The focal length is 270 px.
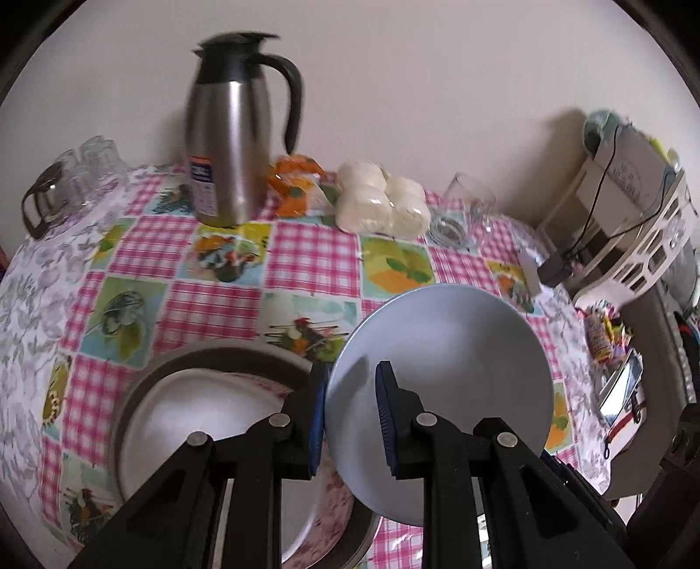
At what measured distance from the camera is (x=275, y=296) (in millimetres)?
314

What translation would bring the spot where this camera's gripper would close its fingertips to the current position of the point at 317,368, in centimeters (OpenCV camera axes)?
(-1.3, -0.7, -2.2)

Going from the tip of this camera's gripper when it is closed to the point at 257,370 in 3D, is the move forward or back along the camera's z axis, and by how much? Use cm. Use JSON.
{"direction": "forward", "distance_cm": 8.0}

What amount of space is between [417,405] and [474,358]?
6.6 cm

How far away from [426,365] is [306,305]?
0.205 meters

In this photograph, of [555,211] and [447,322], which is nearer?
[447,322]

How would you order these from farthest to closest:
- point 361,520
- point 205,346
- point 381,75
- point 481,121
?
point 481,121 > point 381,75 > point 205,346 > point 361,520

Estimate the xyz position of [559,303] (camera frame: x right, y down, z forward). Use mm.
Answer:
(460, 6, 454)

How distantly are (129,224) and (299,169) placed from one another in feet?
1.012

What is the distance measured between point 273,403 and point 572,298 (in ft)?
2.190

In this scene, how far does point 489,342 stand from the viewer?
129 millimetres

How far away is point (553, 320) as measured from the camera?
419 millimetres

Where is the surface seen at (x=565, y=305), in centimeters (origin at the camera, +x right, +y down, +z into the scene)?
(48.4, 1.0, 45.8)

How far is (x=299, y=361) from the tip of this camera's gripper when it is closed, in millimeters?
97

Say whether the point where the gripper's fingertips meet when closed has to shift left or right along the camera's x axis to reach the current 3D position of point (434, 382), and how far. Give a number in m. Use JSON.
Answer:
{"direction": "right", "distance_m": 0.047}

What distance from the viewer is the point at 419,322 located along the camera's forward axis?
12.7 cm

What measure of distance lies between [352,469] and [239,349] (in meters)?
0.149

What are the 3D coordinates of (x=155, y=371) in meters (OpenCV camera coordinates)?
(-0.162, 0.059, 0.177)

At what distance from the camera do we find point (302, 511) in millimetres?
171

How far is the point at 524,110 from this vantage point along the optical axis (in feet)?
1.224

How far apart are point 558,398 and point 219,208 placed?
1.980 ft

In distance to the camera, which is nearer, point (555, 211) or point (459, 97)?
point (459, 97)

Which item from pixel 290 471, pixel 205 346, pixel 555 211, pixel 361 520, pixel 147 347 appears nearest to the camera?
pixel 290 471

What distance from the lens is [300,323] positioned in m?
0.303

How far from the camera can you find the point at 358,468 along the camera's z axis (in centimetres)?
10.2

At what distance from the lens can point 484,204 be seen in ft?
1.168
